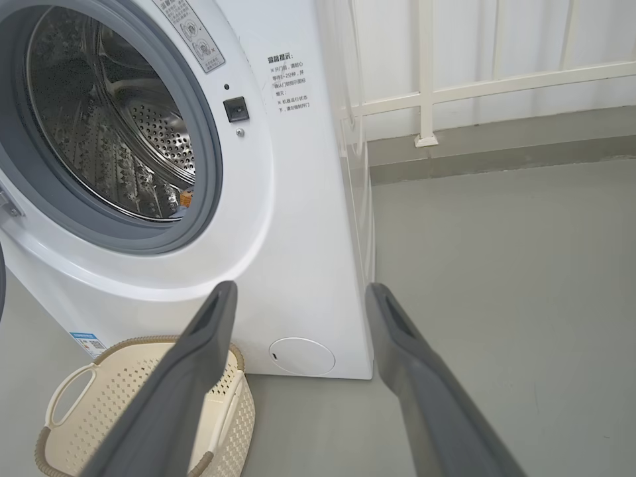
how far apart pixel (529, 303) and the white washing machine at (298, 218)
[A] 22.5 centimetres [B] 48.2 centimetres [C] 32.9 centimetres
[B] 48.2 centimetres
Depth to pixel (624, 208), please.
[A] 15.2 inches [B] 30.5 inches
[B] 30.5 inches
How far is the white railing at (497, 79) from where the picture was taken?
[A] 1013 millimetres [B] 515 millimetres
[A] 1013 millimetres
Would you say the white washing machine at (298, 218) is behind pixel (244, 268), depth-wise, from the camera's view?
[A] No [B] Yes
[A] No
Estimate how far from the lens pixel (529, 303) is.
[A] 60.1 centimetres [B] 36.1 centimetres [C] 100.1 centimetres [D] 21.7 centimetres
[A] 60.1 centimetres
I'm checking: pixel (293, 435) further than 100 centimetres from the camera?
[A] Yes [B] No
[B] No
